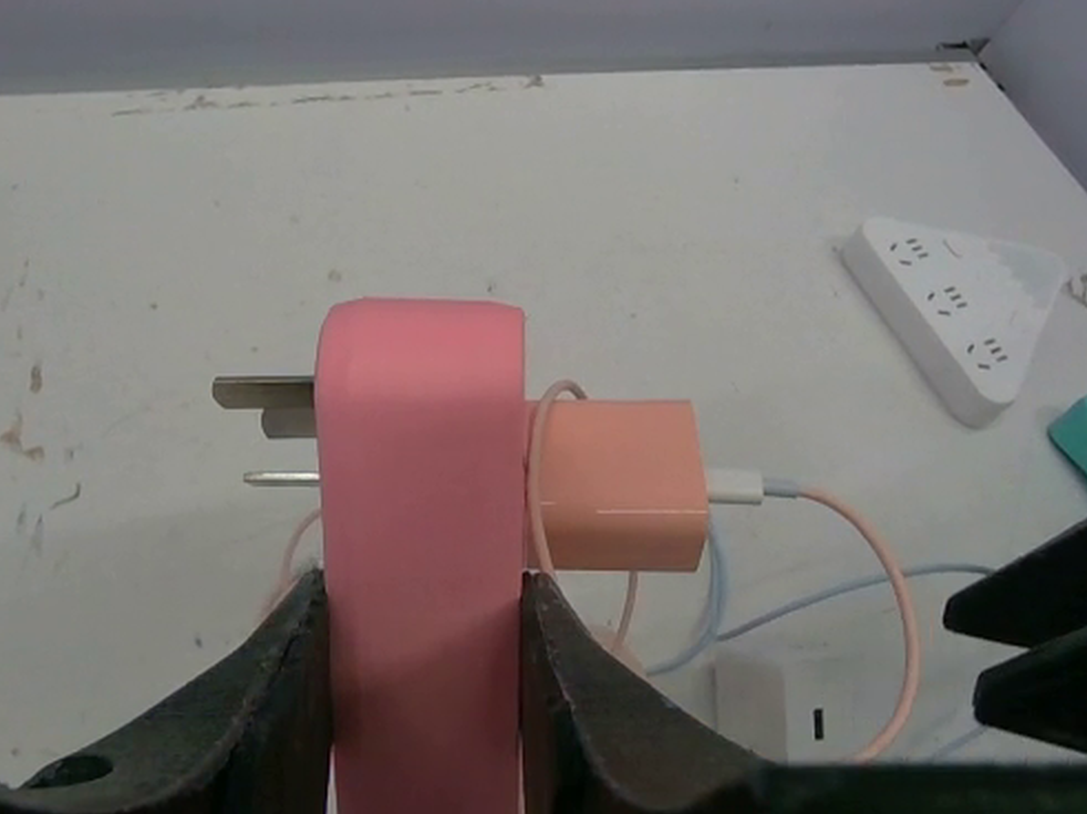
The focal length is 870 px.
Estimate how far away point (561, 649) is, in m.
0.105
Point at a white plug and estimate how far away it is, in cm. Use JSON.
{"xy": [964, 299], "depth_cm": 54.0}
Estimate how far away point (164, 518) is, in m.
0.390
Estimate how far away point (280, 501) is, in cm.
40.6
